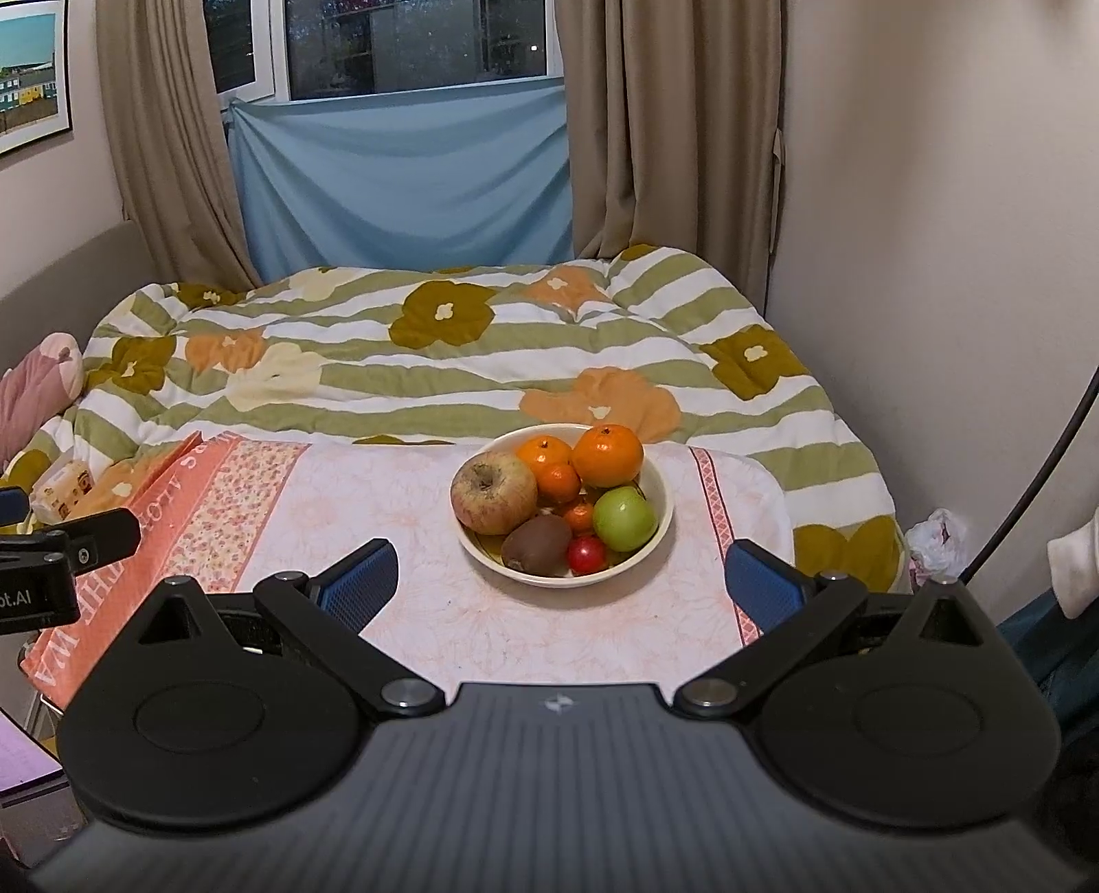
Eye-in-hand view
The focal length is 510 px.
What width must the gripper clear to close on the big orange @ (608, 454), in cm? About 5.9cm
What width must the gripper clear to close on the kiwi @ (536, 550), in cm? About 5.0cm
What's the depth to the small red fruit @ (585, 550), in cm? About 40.9cm
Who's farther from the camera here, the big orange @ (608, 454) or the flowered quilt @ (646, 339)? The flowered quilt
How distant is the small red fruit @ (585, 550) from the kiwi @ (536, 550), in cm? About 4.1cm
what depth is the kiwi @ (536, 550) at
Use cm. About 39.8cm
